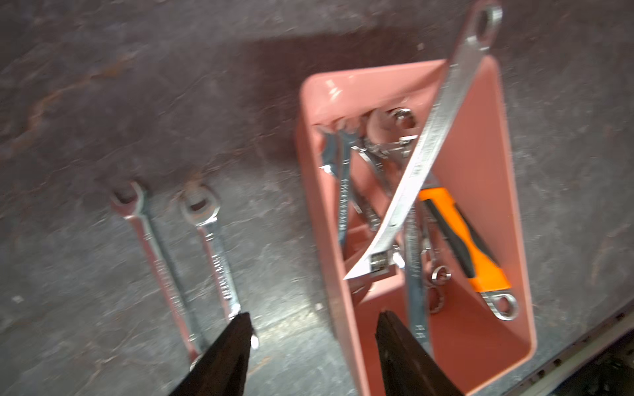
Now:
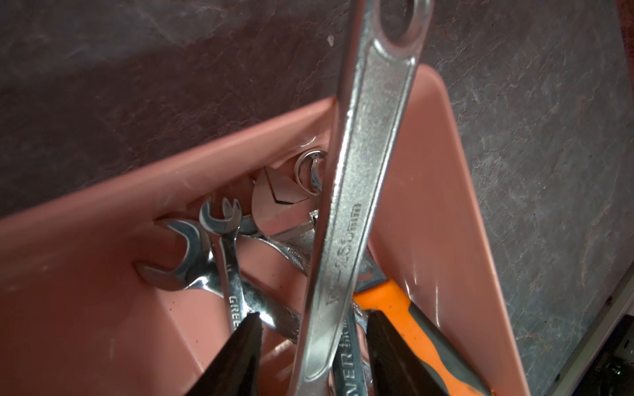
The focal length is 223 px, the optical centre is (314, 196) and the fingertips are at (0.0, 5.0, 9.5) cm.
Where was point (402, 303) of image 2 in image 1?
[448, 200]
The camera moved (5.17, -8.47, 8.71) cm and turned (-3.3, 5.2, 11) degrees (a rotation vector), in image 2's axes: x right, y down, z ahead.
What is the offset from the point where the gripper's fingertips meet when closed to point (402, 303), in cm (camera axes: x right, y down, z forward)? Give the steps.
Match in image 1: (448, 200)
Lens distortion: small
With the camera's turn undone = (448, 200) rotated by (3.3, -5.2, -11) degrees = (420, 165)
Parallax in y = 165 - 303 = -138 px
Pixels from centre = 165 - 196 = -31 px
Depth = (focal length * move down - pixels from centre * move ahead) / parallax = (223 * (-8.47) - (-31) * 8.71) / (-138) = (-1888.81 - (-270.01)) / (-138) = -1618.8 / (-138) = 11.7 cm
Right of the camera ~ 4.6 cm
Down from the camera ~ 5.3 cm
Offset = (right, down, depth) - fingertips = (4.6, 5.3, 11.7) - (0.0, 5.0, 9.5) = (4.6, 0.3, 2.2) cm
Between the fingers? no
